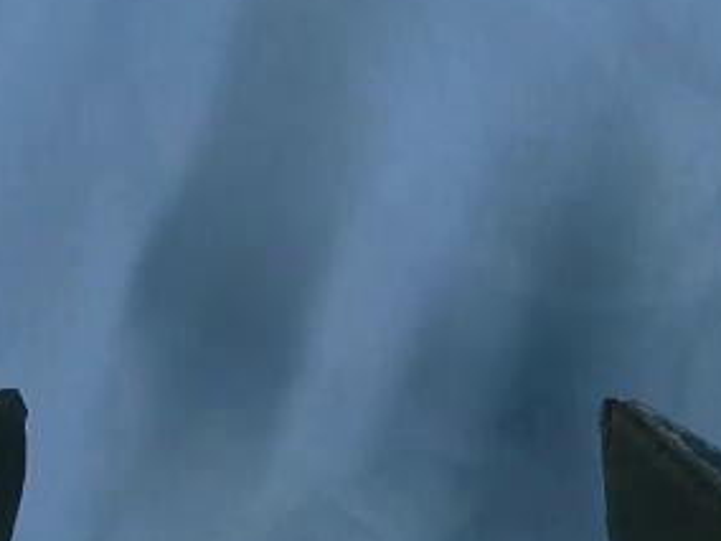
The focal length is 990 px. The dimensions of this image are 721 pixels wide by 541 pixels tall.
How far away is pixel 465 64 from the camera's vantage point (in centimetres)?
17.4

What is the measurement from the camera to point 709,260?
0.178 m

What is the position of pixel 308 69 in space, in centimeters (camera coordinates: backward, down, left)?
(-17.9, -3.6, 0.9)

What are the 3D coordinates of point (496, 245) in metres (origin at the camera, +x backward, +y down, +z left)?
(-0.183, -0.005, -0.025)

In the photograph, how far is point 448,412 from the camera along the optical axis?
7.69 inches

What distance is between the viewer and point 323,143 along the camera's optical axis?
0.183 meters

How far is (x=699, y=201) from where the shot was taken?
0.574 ft

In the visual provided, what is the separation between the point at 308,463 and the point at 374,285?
41 mm

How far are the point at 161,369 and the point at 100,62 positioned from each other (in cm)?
6.2

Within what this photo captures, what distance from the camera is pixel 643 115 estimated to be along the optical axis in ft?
0.565

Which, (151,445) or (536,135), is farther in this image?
(151,445)

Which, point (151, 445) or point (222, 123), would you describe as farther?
point (151, 445)

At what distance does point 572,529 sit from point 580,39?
0.315 feet

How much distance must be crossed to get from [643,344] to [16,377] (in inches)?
5.03

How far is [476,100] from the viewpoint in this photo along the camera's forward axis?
176mm

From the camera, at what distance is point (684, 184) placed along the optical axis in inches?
6.87

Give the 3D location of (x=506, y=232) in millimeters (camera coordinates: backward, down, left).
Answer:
(-182, -7, -27)

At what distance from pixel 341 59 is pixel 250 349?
60 millimetres

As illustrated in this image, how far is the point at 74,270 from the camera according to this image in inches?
7.82

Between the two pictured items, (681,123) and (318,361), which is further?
(318,361)
